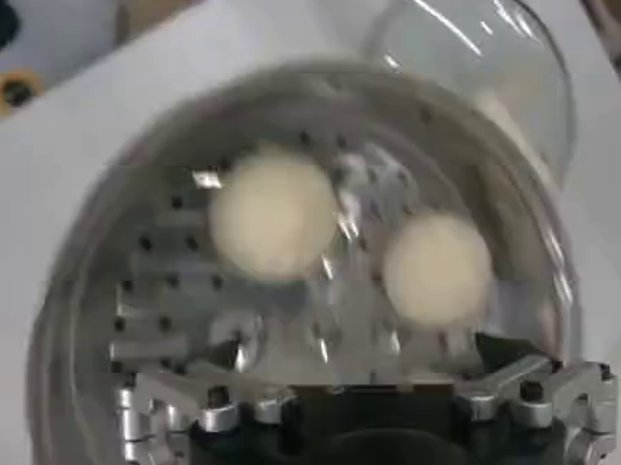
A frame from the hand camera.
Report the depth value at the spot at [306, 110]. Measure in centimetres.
Depth: 30.5 cm.
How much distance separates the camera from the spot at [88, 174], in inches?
It's 16.0 in away.
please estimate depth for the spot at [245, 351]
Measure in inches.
About 11.4 in from the camera.
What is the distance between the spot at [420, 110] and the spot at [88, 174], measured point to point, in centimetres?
That's roughly 28.2 cm.
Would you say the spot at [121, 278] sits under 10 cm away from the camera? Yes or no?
no
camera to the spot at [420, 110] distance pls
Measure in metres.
The spot at [420, 110] sits about 0.275 m away.
